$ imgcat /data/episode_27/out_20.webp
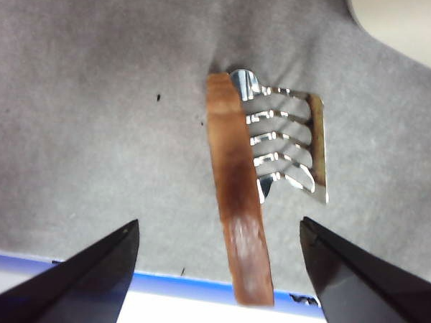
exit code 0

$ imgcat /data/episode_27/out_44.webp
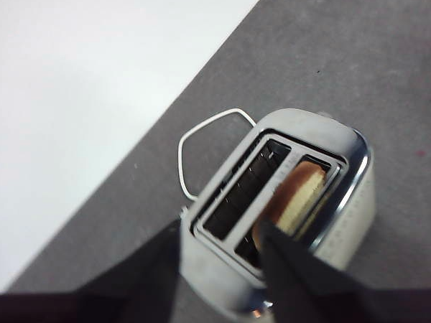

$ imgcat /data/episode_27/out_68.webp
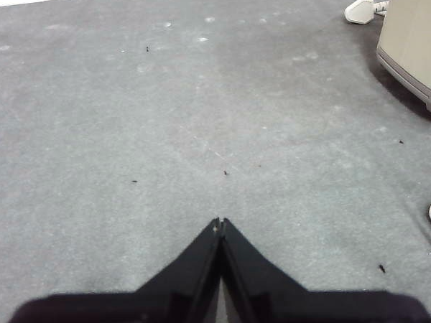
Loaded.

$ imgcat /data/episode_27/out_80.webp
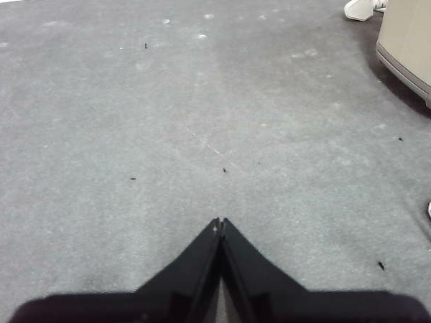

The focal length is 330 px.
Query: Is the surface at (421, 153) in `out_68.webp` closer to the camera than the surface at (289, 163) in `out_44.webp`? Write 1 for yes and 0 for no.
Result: 1
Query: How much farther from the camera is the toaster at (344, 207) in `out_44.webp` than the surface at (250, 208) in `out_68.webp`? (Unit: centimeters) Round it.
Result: 10 cm
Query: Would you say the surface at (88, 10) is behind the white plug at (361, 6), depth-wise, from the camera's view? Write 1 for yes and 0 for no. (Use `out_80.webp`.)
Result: 1
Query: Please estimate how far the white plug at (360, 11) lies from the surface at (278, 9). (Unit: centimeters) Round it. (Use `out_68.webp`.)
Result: approximately 13 cm
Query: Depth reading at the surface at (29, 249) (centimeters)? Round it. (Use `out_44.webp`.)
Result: approximately 72 cm
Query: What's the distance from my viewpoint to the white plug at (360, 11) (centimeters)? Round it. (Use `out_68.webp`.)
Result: approximately 44 cm
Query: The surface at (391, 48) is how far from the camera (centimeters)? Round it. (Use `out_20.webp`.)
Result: approximately 28 cm
